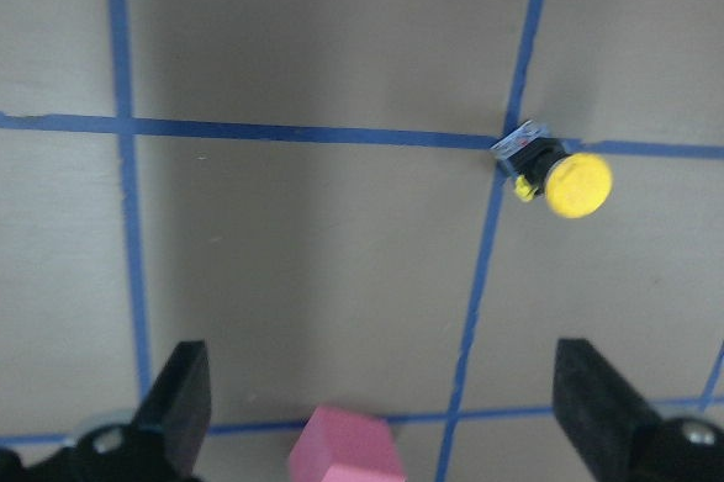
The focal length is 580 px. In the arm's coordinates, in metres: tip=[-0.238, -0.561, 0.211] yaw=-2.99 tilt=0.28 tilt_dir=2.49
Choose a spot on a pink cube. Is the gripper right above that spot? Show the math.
Pink cube: pixel (344, 462)
Where the gripper would land: (296, 135)
Error right in the picture ≈ 0.016 m
Error up in the picture ≈ -0.224 m
Picture right, in the arm's axes = (cos(yaw), sin(yaw)) = (cos(-2.99), sin(-2.99)) = (-0.989, -0.151)
Picture up, in the arm's axes = (-sin(yaw), cos(yaw)) = (0.151, -0.989)
Move = error right * picture right + error up * picture up = 0.016 * (-0.989, -0.151) + (-0.224) * (0.151, -0.989) = (-0.050, 0.219) m
New position = tip + move = (-0.238, -0.561) + (-0.050, 0.219) = (-0.288, -0.342) m
Distance to move = sqrt((-0.050)^2 + 0.219^2) = 0.225 m
Lined up (within 0.02 m)? 0.225 >= 0.02, so no
